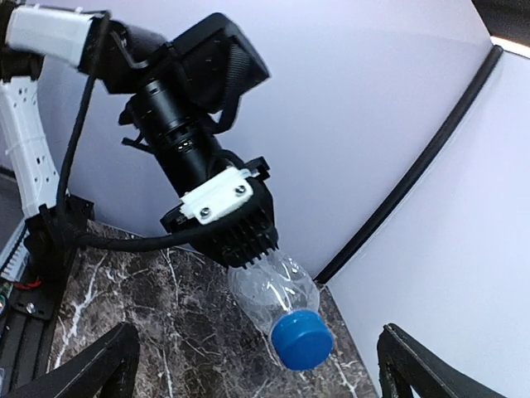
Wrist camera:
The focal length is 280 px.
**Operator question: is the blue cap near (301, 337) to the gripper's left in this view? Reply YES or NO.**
NO

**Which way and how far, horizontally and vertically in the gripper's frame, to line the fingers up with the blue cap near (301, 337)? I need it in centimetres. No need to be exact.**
The gripper should go 2 centimetres to the right and 3 centimetres down.

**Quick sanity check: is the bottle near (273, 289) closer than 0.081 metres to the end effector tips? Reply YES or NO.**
YES

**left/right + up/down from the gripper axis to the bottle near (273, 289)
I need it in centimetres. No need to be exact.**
The sideways and vertical offset from the gripper's axis to the bottle near (273, 289) is 1 centimetre to the right and 3 centimetres down.

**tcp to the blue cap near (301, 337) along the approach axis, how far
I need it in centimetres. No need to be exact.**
2 centimetres along the approach axis.

